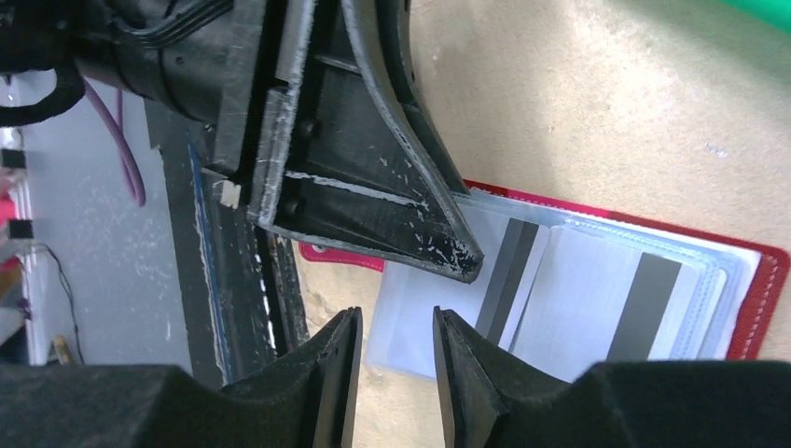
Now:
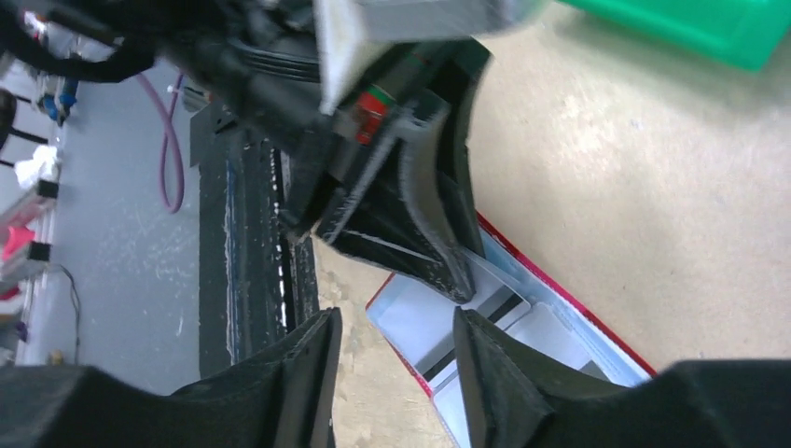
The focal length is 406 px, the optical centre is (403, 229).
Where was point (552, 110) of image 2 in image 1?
[591, 116]
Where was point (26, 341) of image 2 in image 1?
[31, 319]
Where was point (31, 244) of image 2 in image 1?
[10, 222]
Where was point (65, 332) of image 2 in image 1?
[63, 317]
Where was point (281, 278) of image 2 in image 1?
[264, 293]
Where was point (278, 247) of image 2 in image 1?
[257, 257]
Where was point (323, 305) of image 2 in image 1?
[312, 331]
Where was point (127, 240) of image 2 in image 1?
[102, 226]
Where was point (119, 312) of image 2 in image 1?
[108, 304]
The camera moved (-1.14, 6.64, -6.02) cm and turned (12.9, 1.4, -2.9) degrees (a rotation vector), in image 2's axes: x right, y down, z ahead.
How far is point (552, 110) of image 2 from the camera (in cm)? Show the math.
In image 1: (591, 116)
Lens distortion: small
Without the rotation = (591, 116) rotated by (-12.9, -1.4, 2.9) degrees = (576, 220)
Shift in y = 220 − 110 = 110 px
Pixels from centre = 220 − 229 = -9 px
Depth = (focal length × move down − pixels from centre × move ahead) ÷ shift = (406 × 6.64 − (-9) × (-6.02)) ÷ 110 = (2695.84 − 54.18) ÷ 110 = 2641.66 ÷ 110 = 24.0 cm
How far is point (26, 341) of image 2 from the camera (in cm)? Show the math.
In image 1: (31, 319)
Lens distortion: small
Without the rotation = (31, 319) rotated by (-12.9, -1.4, 2.9) degrees = (-24, 403)
Shift in y = 403 − 341 = 62 px
Pixels from centre = 403 − 229 = 174 px
Depth = (focal length × move down − pixels from centre × move ahead) ÷ shift = (406 × 6.64 − 174 × (-6.02)) ÷ 62 = (2695.84 − (-1047.48)) ÷ 62 = 3743.32 ÷ 62 = 60.4 cm
